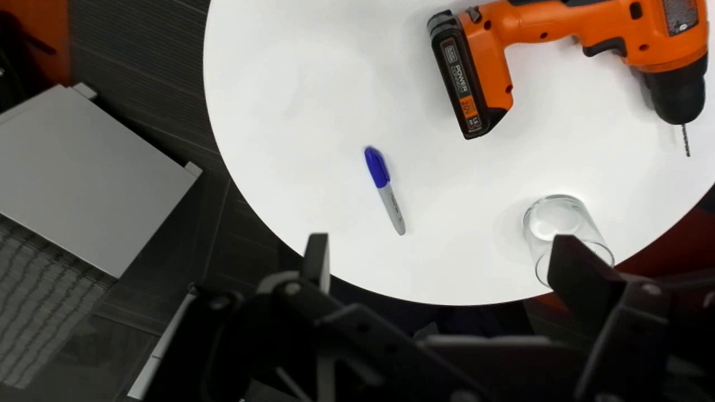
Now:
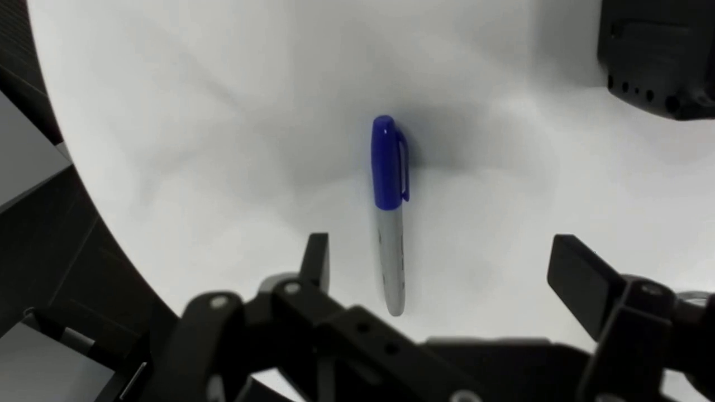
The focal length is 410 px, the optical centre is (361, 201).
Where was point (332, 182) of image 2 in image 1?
[353, 178]
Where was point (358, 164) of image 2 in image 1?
[363, 167]
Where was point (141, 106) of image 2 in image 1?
[263, 163]
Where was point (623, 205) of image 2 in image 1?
[495, 161]
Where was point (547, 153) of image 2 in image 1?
[448, 145]
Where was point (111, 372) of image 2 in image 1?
hidden
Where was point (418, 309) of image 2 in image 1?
[414, 230]
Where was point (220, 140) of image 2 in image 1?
[299, 170]
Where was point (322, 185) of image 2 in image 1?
[349, 180]
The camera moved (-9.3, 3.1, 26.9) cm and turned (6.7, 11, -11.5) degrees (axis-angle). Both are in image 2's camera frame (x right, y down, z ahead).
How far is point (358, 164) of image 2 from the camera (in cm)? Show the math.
Match in image 1: (363, 167)
Lens distortion: small
Without the rotation = (363, 167) rotated by (-6.7, -11, 11.5) degrees = (286, 208)
Parallax in x = 286 − 358 = -72 px
Pixels from centre = 286 − 361 = -75 px
Depth = (focal length × move right − pixels from centre × move ahead) ÷ parallax = (410 × (-9.3) − (-75) × 26.9) ÷ (-72) = (-3813 − (-2017.5)) ÷ (-72) = -1795.5 ÷ (-72) = 24.9 cm
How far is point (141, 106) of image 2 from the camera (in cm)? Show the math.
Match in image 1: (263, 163)
Lens distortion: small
Without the rotation = (263, 163) rotated by (-6.7, -11, 11.5) degrees = (182, 182)
Parallax in y = 182 − 106 = 76 px
Pixels from centre = 182 − 201 = -19 px
Depth = (focal length × move down − pixels from centre × move ahead) ÷ parallax = (410 × 3.1 − (-19) × 26.9) ÷ 76 = (1271 − (-511.1)) ÷ 76 = 1782.1 ÷ 76 = 23.4 cm
